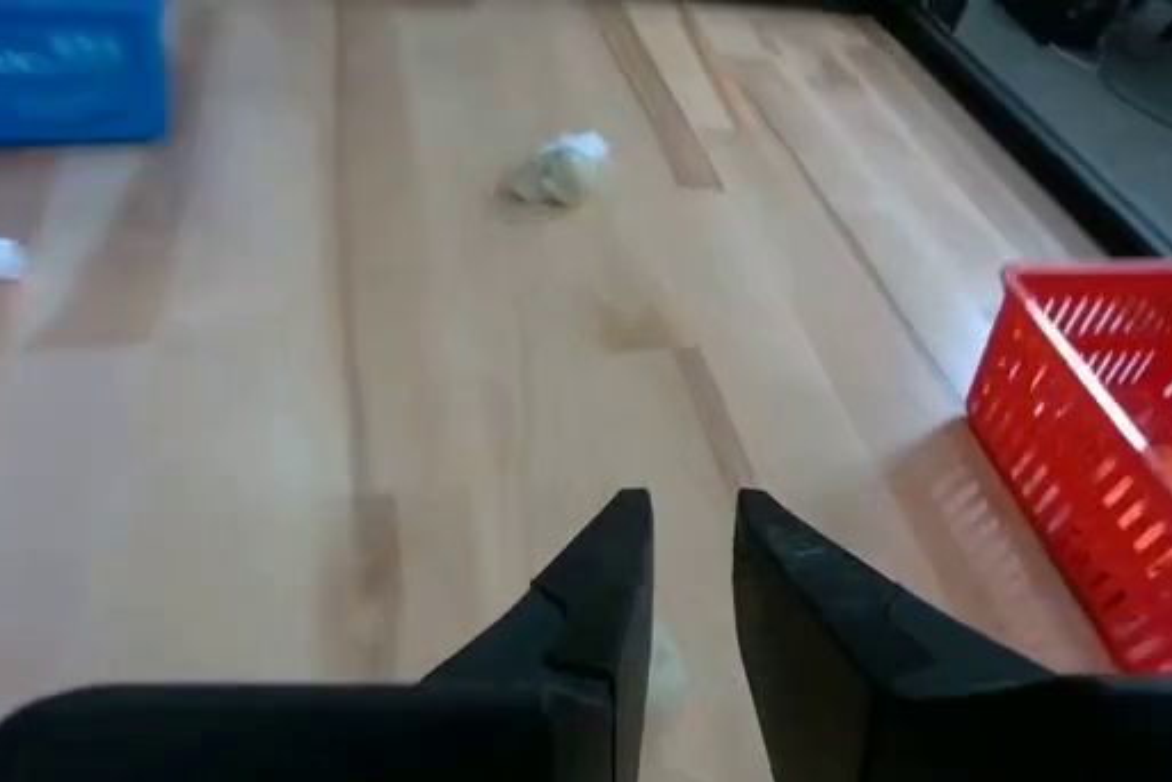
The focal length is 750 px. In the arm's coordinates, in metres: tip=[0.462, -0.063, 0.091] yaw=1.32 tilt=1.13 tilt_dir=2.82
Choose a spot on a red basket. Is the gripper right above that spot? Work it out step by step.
Red basket: pixel (1145, 353)
Spot straight below the gripper: (619, 756)
Offset right in the image ≈ 0.195 m
Offset up in the image ≈ 0.147 m
Image right, in the arm's axes = (cos(yaw), sin(yaw)) = (cos(1.32), sin(1.32)) = (0.248, 0.969)
Image up, in the arm's axes = (-sin(yaw), cos(yaw)) = (-0.969, 0.248)
Move = offset right × image right + offset up × image up = 0.195 × (0.248, 0.969) + 0.147 × (-0.969, 0.248) = (-0.094, 0.225) m
New position = tip + move = (0.462, -0.063) + (-0.094, 0.225) = (0.368, 0.162) m
Distance to move = √((-0.094)² + 0.225²) = 0.244 m
Lined up (within 0.02 m)? 0.244 ≥ 0.02, so no
